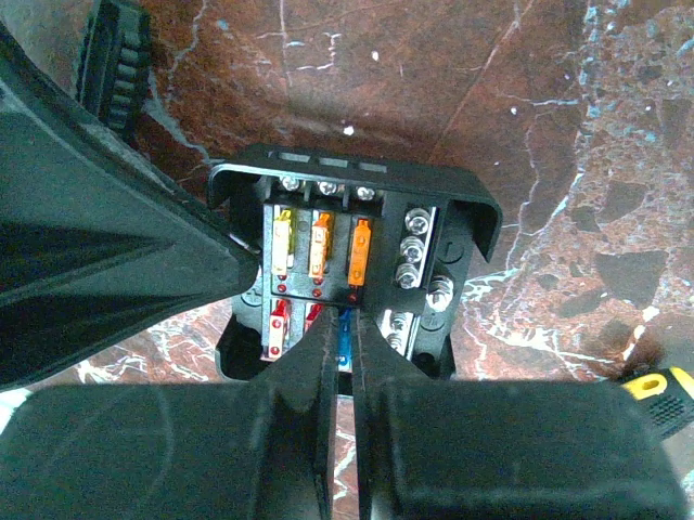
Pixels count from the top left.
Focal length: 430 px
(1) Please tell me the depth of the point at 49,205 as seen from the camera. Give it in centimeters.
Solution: 9.4 cm
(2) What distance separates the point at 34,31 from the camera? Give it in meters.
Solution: 0.140 m
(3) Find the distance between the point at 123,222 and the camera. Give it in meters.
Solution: 0.106 m
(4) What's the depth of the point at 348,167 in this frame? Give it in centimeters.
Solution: 12.7 cm
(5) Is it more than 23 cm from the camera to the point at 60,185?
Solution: Nope
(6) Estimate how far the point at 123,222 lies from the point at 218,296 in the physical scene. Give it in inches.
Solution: 1.6 in
